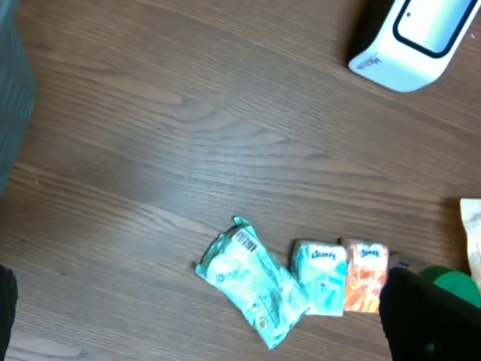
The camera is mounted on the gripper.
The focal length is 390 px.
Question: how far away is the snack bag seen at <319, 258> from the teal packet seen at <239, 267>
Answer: Around 8.9 centimetres.

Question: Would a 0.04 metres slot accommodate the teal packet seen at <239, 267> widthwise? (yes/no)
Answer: no

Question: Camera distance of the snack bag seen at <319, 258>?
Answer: That's 42.0 centimetres.

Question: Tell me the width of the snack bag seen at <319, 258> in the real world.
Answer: Around 5.4 centimetres, I'd say.

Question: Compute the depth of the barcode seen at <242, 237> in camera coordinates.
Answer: Close to 41.1 centimetres.

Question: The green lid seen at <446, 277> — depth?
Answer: The camera is 38.5 centimetres from the green lid seen at <446, 277>.

